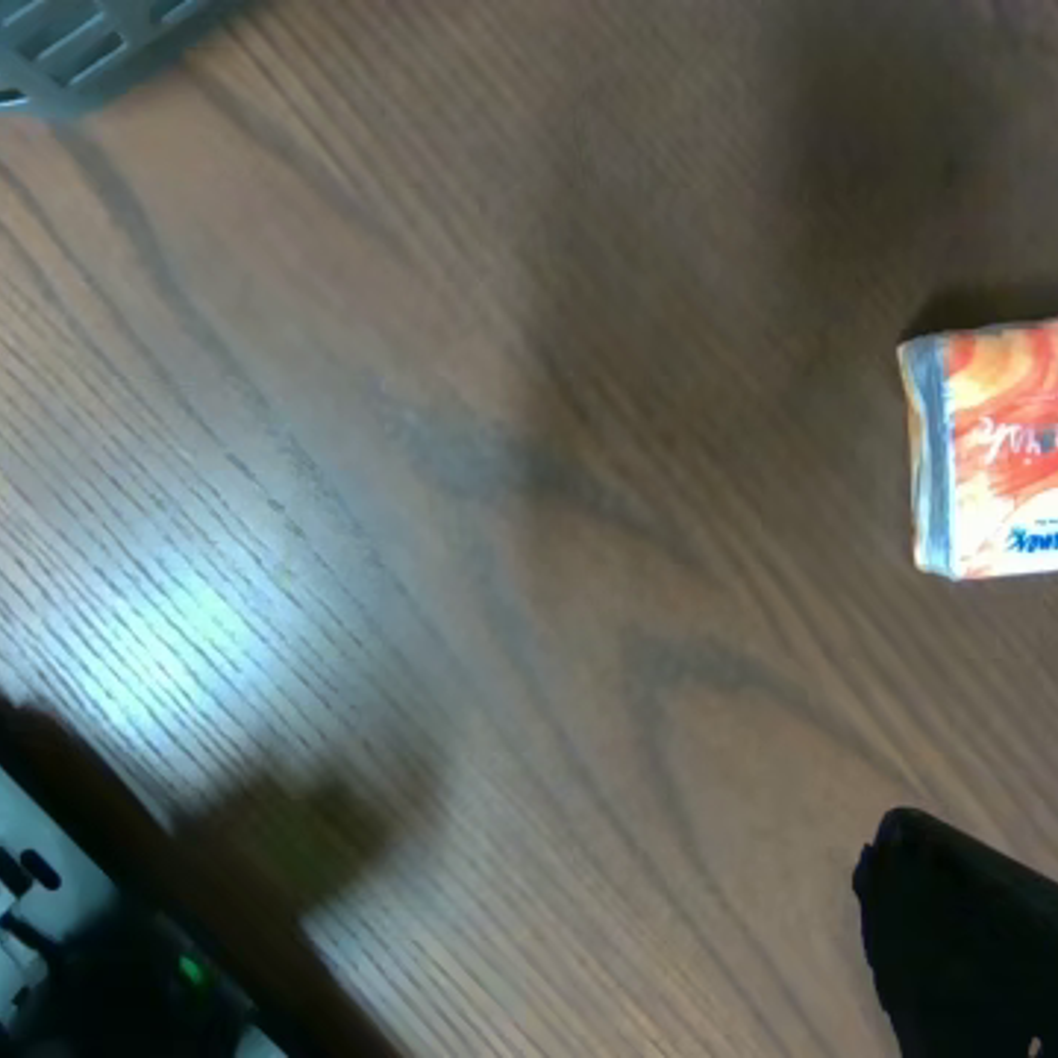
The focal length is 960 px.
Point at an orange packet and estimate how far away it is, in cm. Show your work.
Location: (1009, 383)
Edge pixels: (1001, 326), (1025, 572)
Size in the image = √((1025 - 1001)² + (572 - 326)²) = 247 px
Physical size ≈ 7.1 cm
Depth = focal length · physical size / size in the image = 960 · 7.1 / 247 = 27.6 cm
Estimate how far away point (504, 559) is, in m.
0.31
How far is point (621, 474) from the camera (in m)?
0.31
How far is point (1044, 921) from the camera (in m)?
0.07
